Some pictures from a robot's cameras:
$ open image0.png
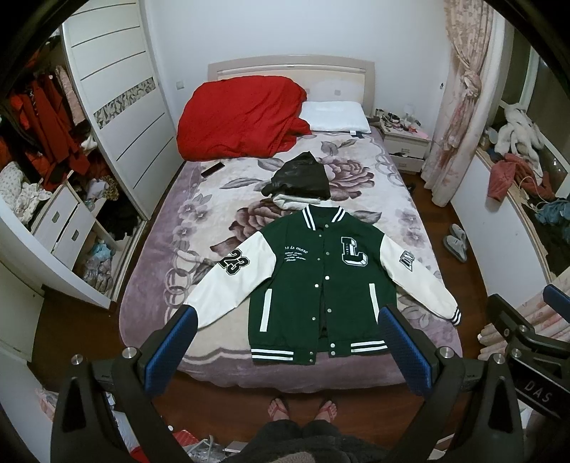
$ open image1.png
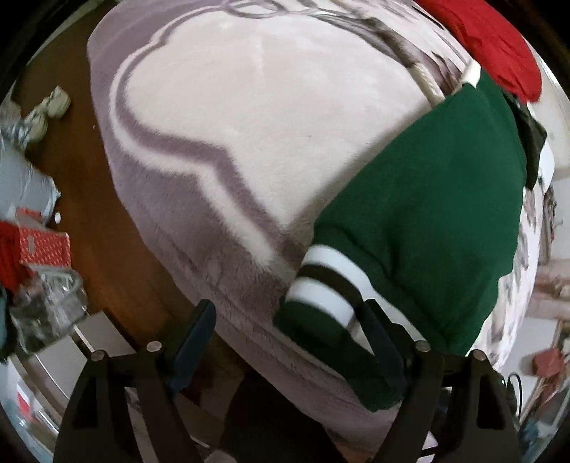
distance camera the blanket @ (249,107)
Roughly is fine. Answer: 158 millimetres.
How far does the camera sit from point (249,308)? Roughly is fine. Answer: 167 millimetres.
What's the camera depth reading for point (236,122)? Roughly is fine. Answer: 156 millimetres.
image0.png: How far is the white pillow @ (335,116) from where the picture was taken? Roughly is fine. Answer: 1398 millimetres.
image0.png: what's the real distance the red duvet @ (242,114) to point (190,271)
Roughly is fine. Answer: 987 millimetres.
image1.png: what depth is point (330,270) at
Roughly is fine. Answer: 115 millimetres.
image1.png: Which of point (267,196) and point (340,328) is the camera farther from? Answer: Point (267,196).
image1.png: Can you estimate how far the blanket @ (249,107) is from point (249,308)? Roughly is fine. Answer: 167 millimetres.
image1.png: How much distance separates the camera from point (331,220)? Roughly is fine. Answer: 130 millimetres.
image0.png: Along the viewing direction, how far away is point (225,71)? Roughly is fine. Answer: 1387 millimetres.
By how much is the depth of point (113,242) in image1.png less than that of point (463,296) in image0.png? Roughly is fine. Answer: 639 millimetres.
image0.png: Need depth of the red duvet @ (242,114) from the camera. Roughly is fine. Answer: 1176 millimetres.
